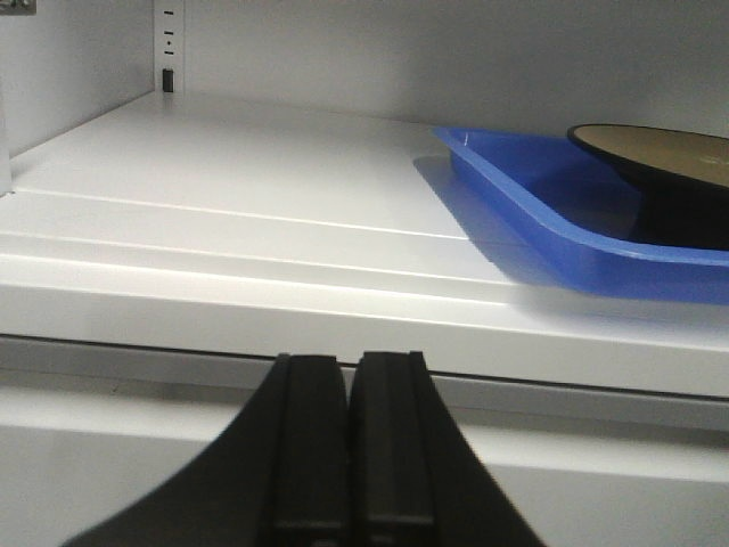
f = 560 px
Along the camera's viewing axis, pixel (195, 275) is two hundred forty millimetres out.
The depth of the shelf at (229, 313) is two hundred twenty-two millimetres.
The camera's distance to the tray at (535, 218) comes out to two hundred fifty-one millimetres.
The disk at (661, 149) lies at roughly four hundred thirty millimetres from the camera.
Pixel (130, 187) has a depth from the camera of three hundred twenty-three millimetres.
